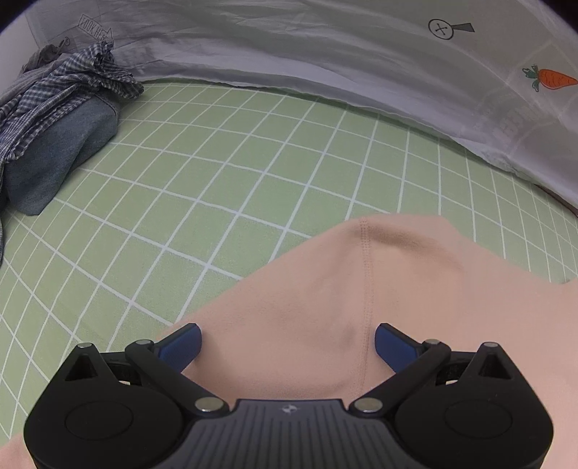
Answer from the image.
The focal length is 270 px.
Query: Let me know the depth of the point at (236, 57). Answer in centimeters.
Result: Around 28.2cm.
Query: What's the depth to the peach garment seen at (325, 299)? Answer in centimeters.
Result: The depth is 15.7cm.
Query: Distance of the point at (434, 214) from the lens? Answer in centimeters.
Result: 20.3cm, roughly.
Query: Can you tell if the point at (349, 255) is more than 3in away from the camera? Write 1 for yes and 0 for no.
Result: 1
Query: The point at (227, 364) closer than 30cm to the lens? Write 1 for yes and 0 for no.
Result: 1
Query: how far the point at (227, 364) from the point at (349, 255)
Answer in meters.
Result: Somewhere around 0.100m.
